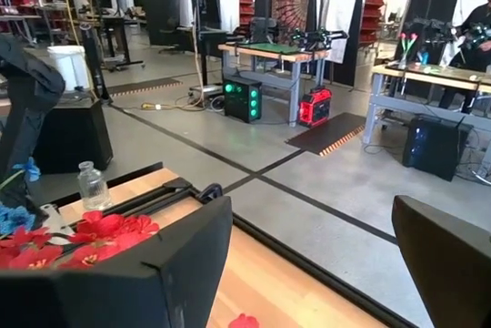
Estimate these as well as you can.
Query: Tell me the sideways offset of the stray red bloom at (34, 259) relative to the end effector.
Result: Around 7.8 in to the left.
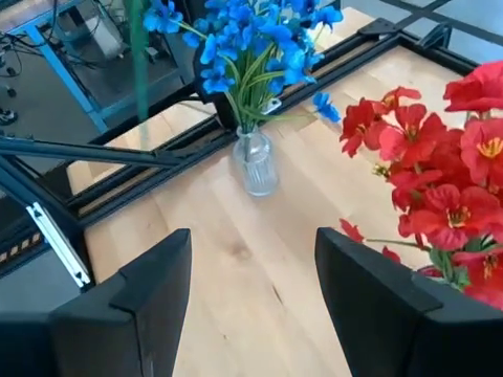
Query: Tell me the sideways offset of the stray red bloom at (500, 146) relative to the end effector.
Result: Around 4.9 in to the right.
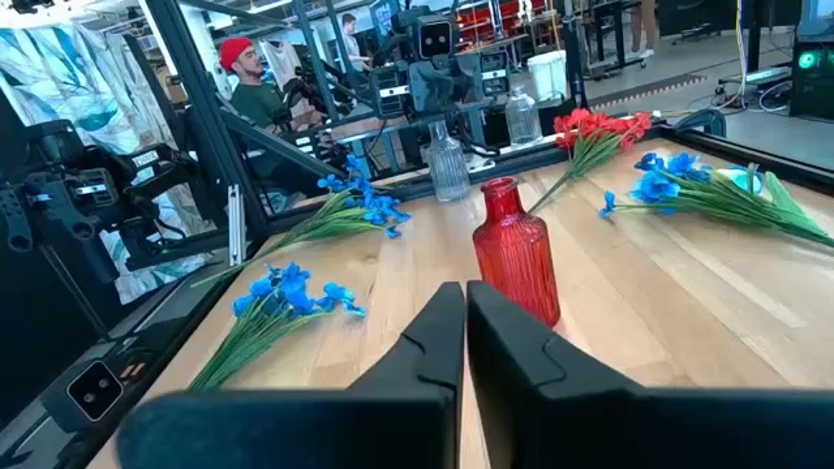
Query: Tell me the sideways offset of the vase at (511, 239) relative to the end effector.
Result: Around 2.3 in to the right.
